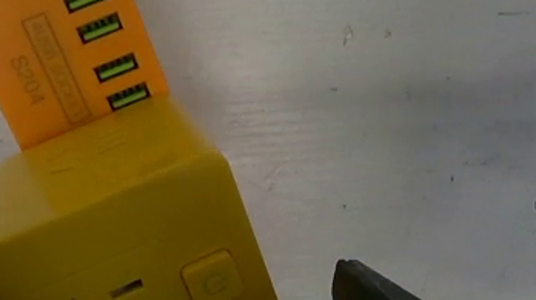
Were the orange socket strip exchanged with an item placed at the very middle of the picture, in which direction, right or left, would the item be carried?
left
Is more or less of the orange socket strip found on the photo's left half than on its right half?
more
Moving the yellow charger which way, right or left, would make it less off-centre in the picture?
right
